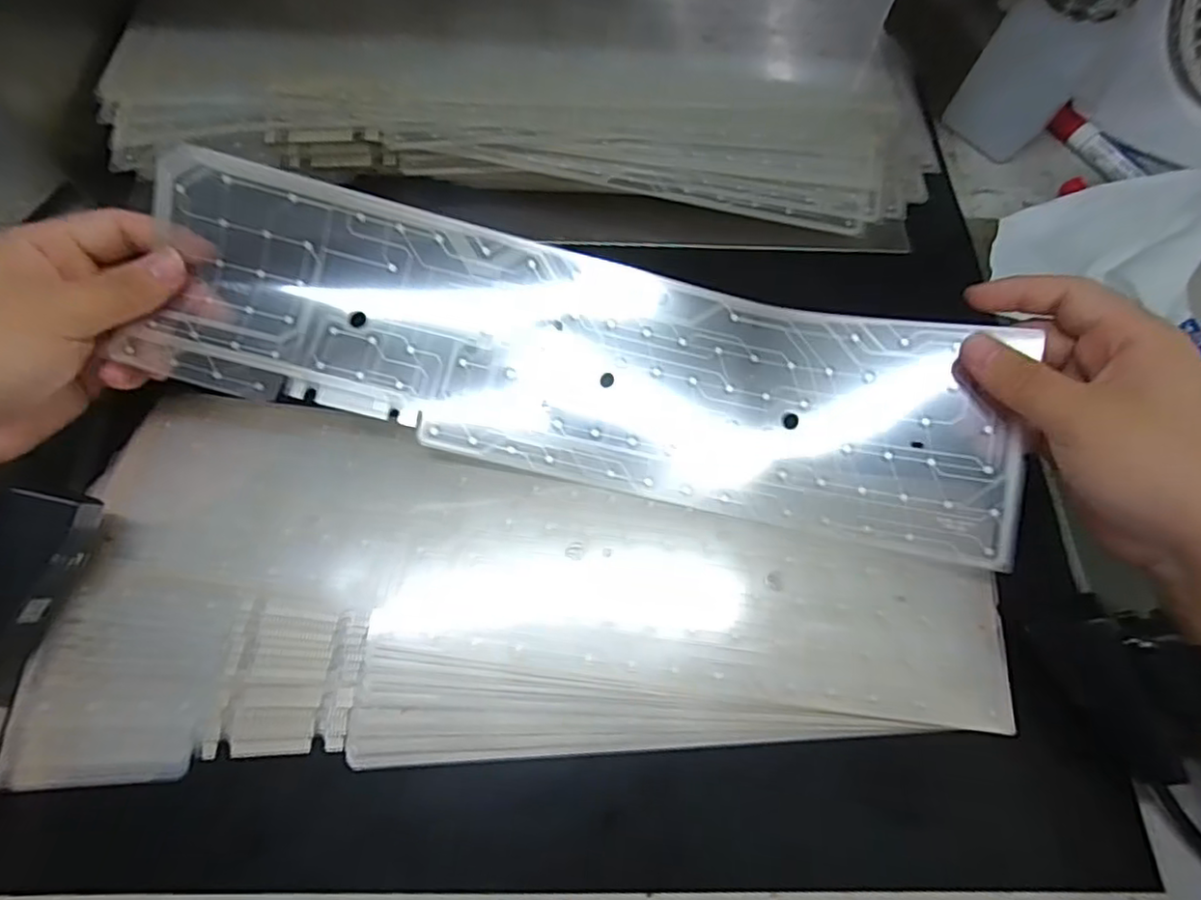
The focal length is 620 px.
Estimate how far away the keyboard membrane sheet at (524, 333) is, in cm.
29.6
